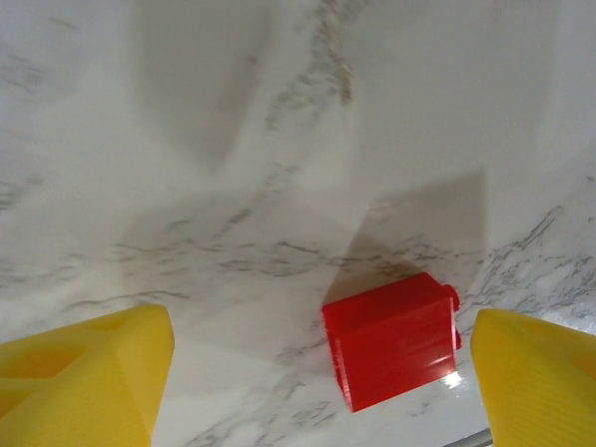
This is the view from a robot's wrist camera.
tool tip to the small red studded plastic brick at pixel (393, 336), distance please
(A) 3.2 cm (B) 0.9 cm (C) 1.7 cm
(A) 3.2 cm
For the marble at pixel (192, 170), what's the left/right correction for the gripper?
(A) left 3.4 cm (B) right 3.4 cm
(A) left 3.4 cm
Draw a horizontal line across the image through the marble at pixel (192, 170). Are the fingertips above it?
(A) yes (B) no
(B) no
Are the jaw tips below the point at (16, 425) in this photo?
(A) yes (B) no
(B) no
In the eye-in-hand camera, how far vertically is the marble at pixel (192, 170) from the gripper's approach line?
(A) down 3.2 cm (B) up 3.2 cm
(B) up 3.2 cm
